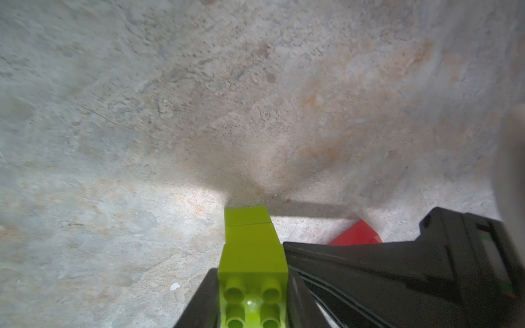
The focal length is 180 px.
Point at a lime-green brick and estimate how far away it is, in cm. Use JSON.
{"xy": [252, 272], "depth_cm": 8.0}
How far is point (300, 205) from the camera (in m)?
0.143
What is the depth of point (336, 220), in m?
0.156
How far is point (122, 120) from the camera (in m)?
0.099
